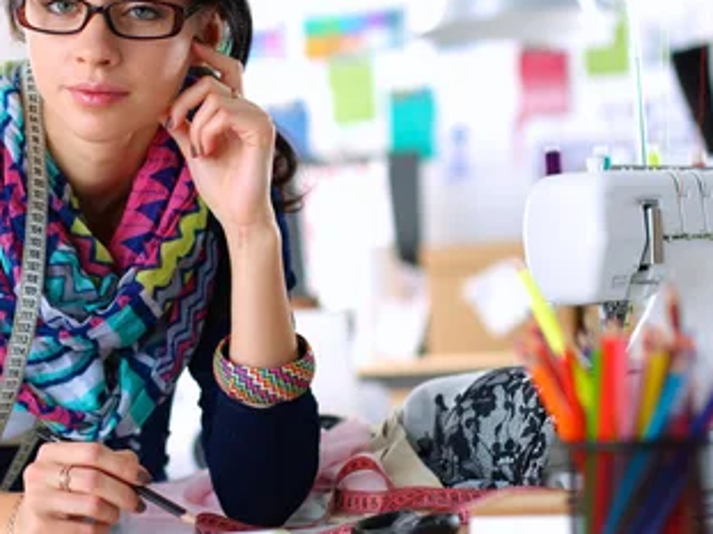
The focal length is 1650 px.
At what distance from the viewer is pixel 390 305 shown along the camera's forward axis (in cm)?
486

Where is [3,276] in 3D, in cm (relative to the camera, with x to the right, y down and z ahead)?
(-35, 1, 163)

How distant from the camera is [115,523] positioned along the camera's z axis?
1.39m

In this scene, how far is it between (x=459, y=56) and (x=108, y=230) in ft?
10.6

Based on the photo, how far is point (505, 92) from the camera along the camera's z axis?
4.88 m

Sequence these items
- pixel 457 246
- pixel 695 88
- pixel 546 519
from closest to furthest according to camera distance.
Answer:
1. pixel 546 519
2. pixel 695 88
3. pixel 457 246

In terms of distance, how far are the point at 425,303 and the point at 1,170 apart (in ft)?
10.6

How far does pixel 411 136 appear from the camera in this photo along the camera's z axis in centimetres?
496

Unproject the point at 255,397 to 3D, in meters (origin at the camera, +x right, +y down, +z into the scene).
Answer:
(-0.10, 0.12, 1.57)

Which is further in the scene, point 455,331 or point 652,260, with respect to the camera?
point 455,331

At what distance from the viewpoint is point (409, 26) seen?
4.96 meters

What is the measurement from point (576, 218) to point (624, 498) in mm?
611

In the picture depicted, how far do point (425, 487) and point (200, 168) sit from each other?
403 mm

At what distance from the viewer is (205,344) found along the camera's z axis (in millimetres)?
1789

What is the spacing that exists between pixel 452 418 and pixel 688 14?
129 inches

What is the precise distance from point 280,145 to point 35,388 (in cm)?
41

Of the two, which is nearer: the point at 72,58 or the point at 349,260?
the point at 72,58

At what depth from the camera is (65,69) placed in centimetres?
157

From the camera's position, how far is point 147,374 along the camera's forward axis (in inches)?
66.6

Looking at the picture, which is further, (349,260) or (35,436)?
(349,260)

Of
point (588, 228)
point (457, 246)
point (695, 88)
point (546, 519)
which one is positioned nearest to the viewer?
point (546, 519)

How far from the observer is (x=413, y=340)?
477cm

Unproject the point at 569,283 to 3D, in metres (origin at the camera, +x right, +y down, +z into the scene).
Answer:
(0.20, 0.01, 1.53)
